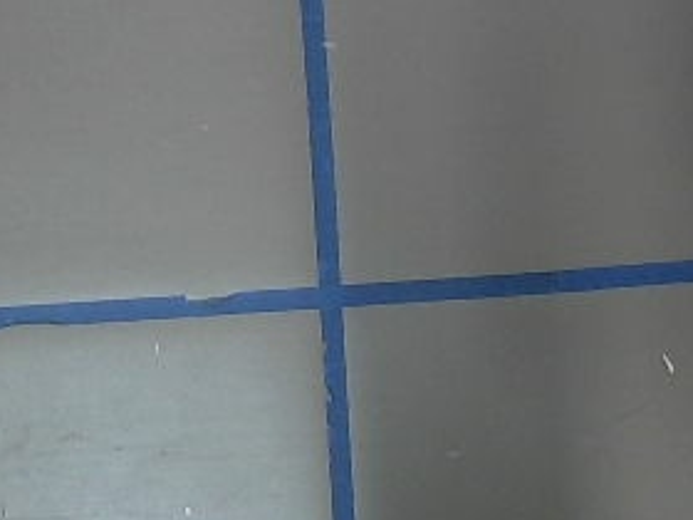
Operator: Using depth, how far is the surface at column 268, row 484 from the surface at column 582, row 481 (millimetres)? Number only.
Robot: 141
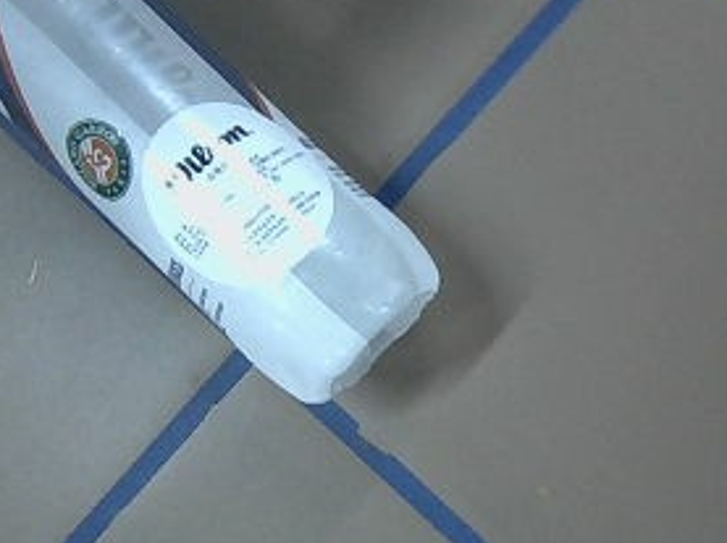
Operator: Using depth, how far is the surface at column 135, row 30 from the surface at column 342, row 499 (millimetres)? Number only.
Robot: 197
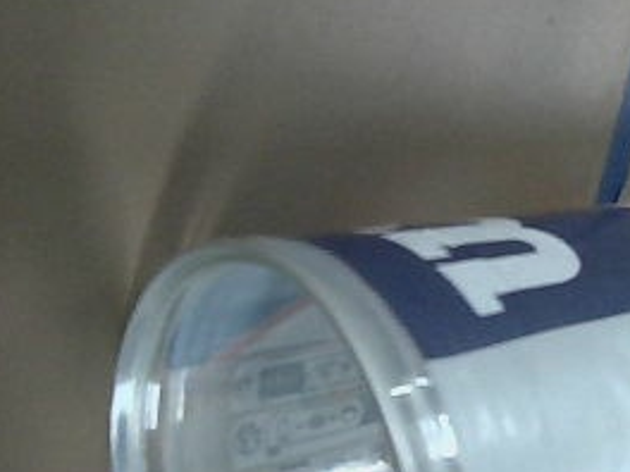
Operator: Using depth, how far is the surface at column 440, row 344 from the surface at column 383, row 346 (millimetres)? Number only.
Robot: 9
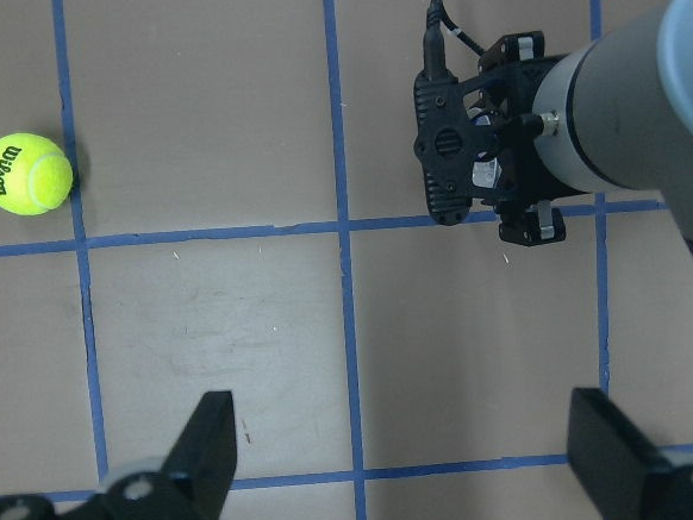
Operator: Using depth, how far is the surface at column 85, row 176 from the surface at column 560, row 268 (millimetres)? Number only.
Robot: 441
